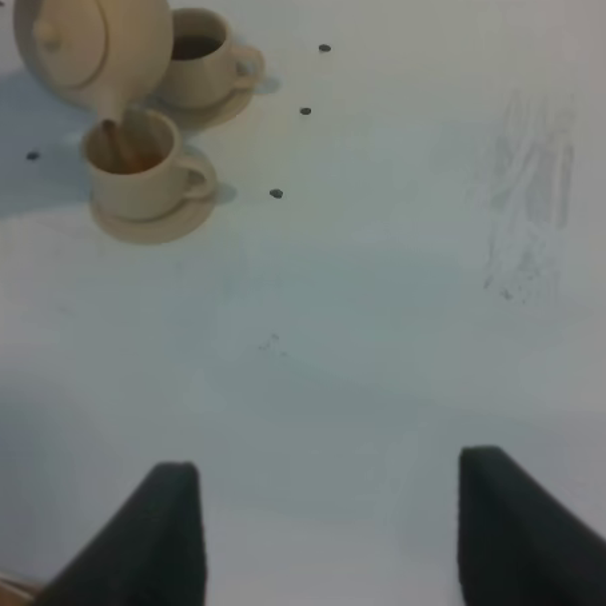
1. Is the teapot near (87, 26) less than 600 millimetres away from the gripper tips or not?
Yes
